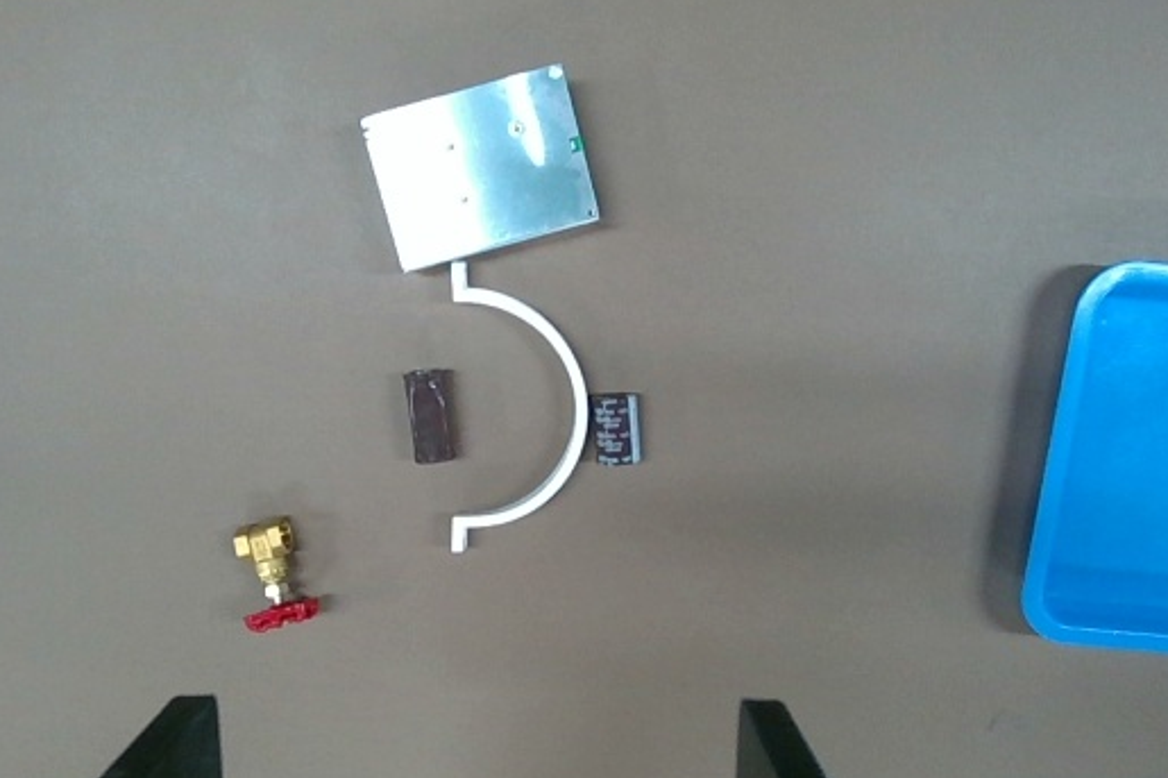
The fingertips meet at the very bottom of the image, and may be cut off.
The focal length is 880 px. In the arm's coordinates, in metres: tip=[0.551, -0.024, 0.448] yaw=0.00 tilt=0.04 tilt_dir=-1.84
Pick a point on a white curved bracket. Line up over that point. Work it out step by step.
White curved bracket: at (463, 291)
Where the gripper would land: (526, 420)
Offset right in the picture ≈ -0.039 m
Offset up in the picture ≈ 0.090 m
Picture right, in the arm's axes = (cos(yaw), sin(yaw)) = (cos(0.00), sin(0.00)) = (1.000, 0.000)
Picture up, in the arm's axes = (-sin(yaw), cos(yaw)) = (0.000, 1.000)
Move = offset right × picture right + offset up × picture up = -0.039 × (1.000, 0.000) + 0.090 × (0.000, 1.000) = (-0.039, 0.090) m
Goal = tip + move = (0.551, -0.024) + (-0.039, 0.090) = (0.512, 0.066) m
Length of the move = √((-0.039)² + 0.090²) = 0.098 m
Lined up already (within 0.02 m)? 0.098 ≥ 0.02, so no
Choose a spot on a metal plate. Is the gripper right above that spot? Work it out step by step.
Metal plate: at (477, 166)
Where the gripper would land: (526, 420)
Offset right in the picture ≈ -0.027 m
Offset up in the picture ≈ 0.167 m
Picture right, in the arm's axes = (cos(yaw), sin(yaw)) = (cos(0.00), sin(0.00)) = (1.000, 0.000)
Picture up, in the arm's axes = (-sin(yaw), cos(yaw)) = (0.000, 1.000)
Move = offset right × picture right + offset up × picture up = -0.027 × (1.000, 0.000) + 0.167 × (0.000, 1.000) = (-0.027, 0.167) m
Goal = tip + move = (0.551, -0.024) + (-0.027, 0.167) = (0.524, 0.143) m
Length of the move = √((-0.027)² + 0.167²) = 0.169 m
Lined up (within 0.02 m)? 0.169 ≥ 0.02, so no
